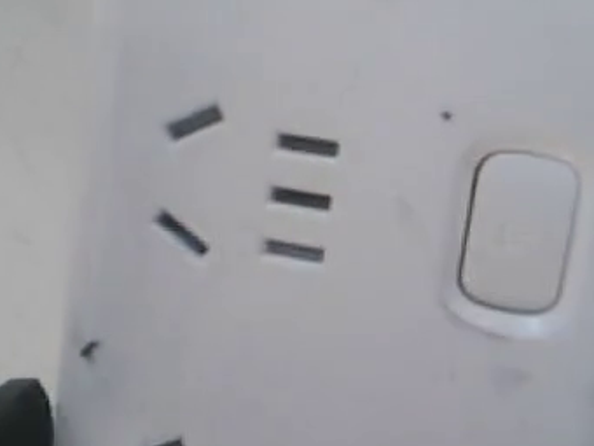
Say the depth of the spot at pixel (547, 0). I'd say 0.078 m.
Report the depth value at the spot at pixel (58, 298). Approximately 0.181 m.
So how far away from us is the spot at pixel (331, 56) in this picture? The camera is 0.083 m from the spot at pixel (331, 56).
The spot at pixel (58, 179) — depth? 0.173 m from the camera.
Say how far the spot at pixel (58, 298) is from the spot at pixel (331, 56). About 0.116 m.
